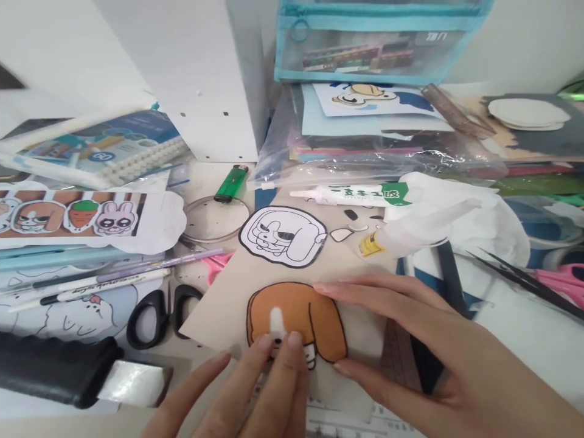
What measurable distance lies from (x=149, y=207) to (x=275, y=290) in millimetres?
159

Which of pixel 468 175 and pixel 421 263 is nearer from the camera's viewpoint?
pixel 421 263

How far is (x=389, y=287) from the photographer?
0.458 ft

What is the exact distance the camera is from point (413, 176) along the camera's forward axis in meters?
0.216

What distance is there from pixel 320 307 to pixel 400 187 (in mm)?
169

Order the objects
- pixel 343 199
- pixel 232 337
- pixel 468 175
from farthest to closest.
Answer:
pixel 468 175 → pixel 343 199 → pixel 232 337

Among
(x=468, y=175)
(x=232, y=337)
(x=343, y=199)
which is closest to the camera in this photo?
(x=232, y=337)

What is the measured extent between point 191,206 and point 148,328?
0.162m

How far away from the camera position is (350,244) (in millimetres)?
184

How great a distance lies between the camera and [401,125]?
20.6cm

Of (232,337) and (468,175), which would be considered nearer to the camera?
(232,337)

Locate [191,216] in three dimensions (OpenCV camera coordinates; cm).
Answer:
(-12.0, -0.3, 21.8)

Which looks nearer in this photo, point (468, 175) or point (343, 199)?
point (343, 199)

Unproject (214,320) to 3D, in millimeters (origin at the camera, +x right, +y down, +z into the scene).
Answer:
(-57, 99, 138)

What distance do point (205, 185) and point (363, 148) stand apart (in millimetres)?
194

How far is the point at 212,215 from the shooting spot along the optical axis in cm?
22.1

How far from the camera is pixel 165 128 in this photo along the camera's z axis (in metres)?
0.246

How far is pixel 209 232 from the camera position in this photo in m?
0.208

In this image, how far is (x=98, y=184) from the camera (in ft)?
0.561

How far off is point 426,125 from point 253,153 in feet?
0.657

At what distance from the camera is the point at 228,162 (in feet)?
0.881

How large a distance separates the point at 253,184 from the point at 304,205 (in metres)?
0.062

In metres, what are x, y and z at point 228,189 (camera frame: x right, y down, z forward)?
(-0.077, -0.048, 0.226)
